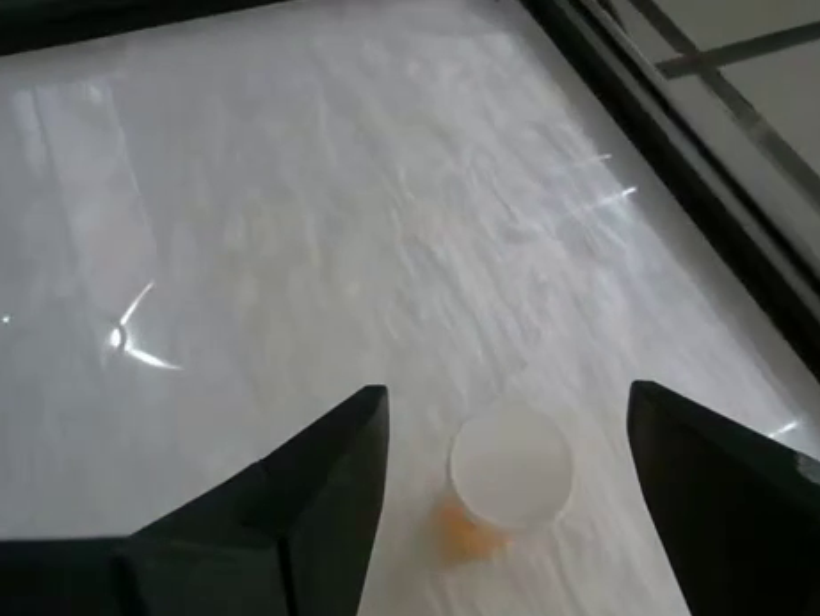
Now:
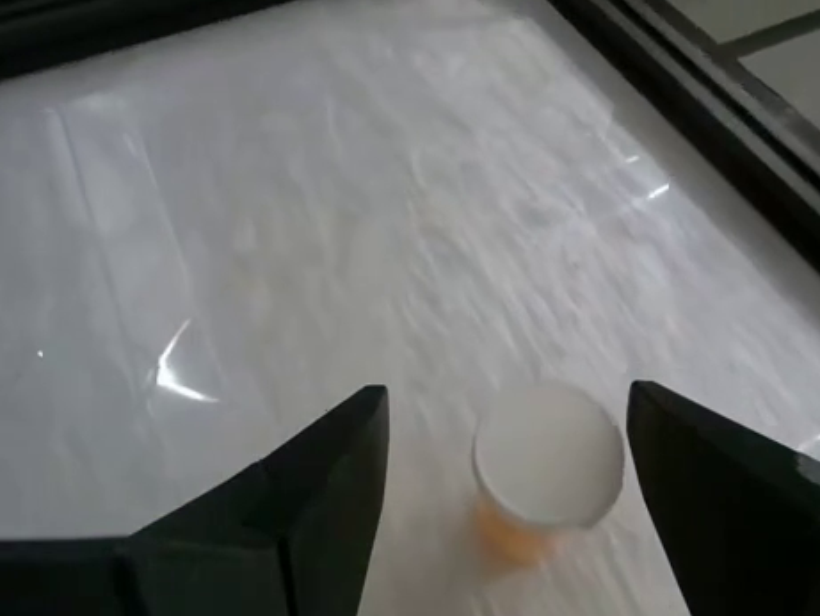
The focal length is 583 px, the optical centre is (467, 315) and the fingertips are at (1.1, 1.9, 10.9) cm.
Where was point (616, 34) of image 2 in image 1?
[589, 54]
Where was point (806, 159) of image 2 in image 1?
[745, 182]
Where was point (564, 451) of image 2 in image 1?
[524, 465]
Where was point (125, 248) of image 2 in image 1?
[106, 237]
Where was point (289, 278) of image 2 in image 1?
[274, 279]
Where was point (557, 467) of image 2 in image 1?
[517, 479]
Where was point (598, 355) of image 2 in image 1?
[557, 369]
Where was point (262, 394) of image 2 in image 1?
[247, 390]
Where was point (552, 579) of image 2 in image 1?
[502, 571]
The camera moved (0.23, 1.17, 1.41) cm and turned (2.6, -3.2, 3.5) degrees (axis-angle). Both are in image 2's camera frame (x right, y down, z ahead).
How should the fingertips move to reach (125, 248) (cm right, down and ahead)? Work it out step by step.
Same point in image 1: (106, 237)
Lens distortion: small
Corrected for the turn = (106, 237) rotated by (-2.6, 3.2, -3.5) degrees = (148, 286)
Parallax in y = 286 - 248 = 38 px
Pixels from centre = 286 - 315 = -29 px
Depth = (focal length × move down - pixels from centre × move ahead) / parallax = (583 × 1.17 - (-29) × 1.41) / 38 = (682.11 - (-40.89)) / 38 = 723 / 38 = 19.0 cm
Right of the camera ≈ -11.3 cm
Down from the camera ≈ -2.2 cm
From the fingertips = (right, down, depth) - fingertips = (-11.3, -2.2, 19.0) - (1.1, 1.9, 10.9) = (-12.4, -4.1, 8.1) cm
Is that point where the fingertips would close? no
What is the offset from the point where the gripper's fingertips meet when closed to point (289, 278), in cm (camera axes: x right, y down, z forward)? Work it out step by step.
Same point in image 1: (274, 279)
Lens distortion: small
Corrected for the turn = (274, 279) rotated by (-2.6, 3.2, -3.5) degrees = (309, 317)
Parallax in y = 317 - 278 = 39 px
Pixels from centre = 317 - 315 = 2 px
Depth = (focal length × move down - pixels from centre × move ahead) / parallax = (583 × 1.17 - 2 × 1.41) / 39 = (682.11 - 2.82) / 39 = 679.29 / 39 = 17.4 cm
Right of the camera = (x - centre x) × depth / focal length = (289 - 467) × 17.4 / 583 = -5.3 cm
Down from the camera = (y - centre y) × depth / focal length = (278 - 315) × 17.4 / 583 = -1.1 cm
From the fingertips = (right, down, depth) - fingertips = (-5.3, -1.1, 17.4) - (1.1, 1.9, 10.9) = (-6.4, -3.0, 6.5) cm
Is that point where the fingertips would close? no
